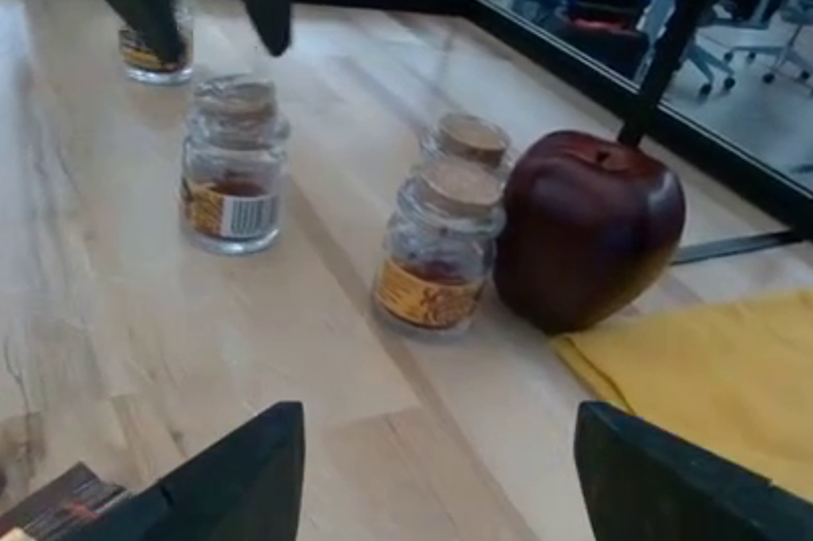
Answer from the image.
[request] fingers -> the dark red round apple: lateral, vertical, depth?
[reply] Right 6.1 cm, up 1.6 cm, forward 12.8 cm.
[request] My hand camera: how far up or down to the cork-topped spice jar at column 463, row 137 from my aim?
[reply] Up 3.4 cm.
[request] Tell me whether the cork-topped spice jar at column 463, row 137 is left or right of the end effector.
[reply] Right.
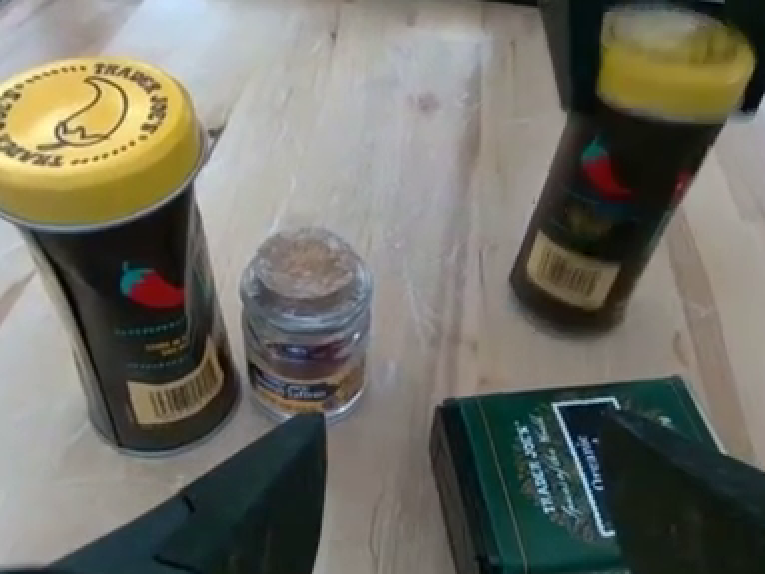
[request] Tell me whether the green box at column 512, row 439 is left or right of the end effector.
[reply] Right.
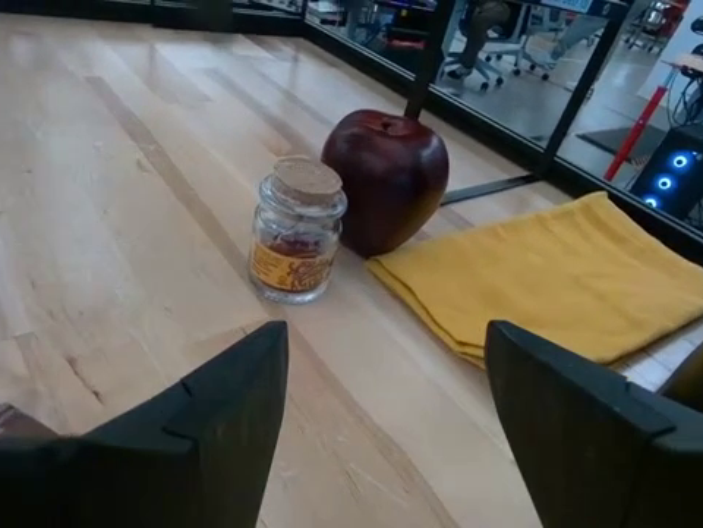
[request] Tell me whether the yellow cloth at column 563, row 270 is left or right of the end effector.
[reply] Right.
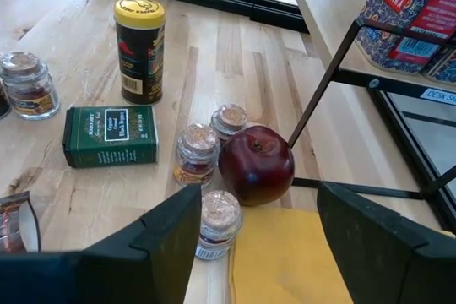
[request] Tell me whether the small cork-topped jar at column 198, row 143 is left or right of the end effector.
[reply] Left.
